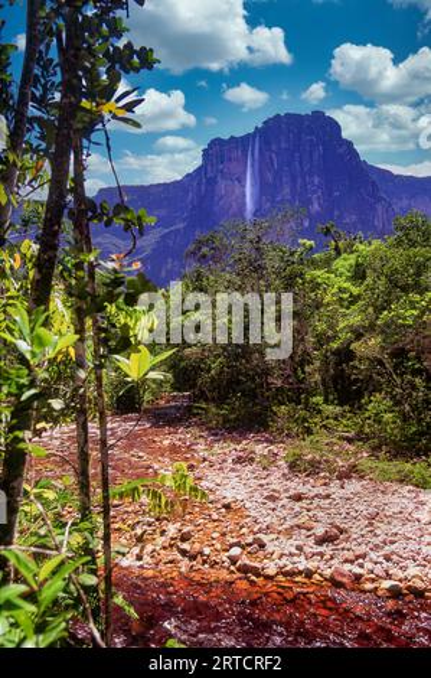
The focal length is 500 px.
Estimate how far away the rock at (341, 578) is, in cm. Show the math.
Endpoints: (329, 575), (354, 581)
Real span ≈ 27.2 cm
Span in the image = √((354 − 329)² + (581 − 575)²) = 26 px
Depth = focal length × real span / span in the image = 500 × 27.2 / 26 = 523.1 cm
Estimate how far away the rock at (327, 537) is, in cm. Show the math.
Endpoints: (314, 540), (340, 532)
Real span ≈ 33.6 cm
Span in the image = √((340 − 314)² + (540 − 532)²) = 27 px
Depth = focal length × real span / span in the image = 500 × 33.6 / 27 = 622.2 cm
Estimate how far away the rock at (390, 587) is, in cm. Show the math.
Endpoints: (379, 588), (402, 588)
Real span ≈ 24.1 cm
Span in the image = 402 − 379 = 23 px
Depth = focal length × real span / span in the image = 500 × 24.1 / 23 = 523.9 cm
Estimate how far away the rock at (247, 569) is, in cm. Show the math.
Endpoints: (236, 565), (261, 572)
Real span ≈ 29.3 cm
Span in the image = √((261 − 236)² + (572 − 565)²) = 26 px
Depth = focal length × real span / span in the image = 500 × 29.3 / 26 = 563.5 cm
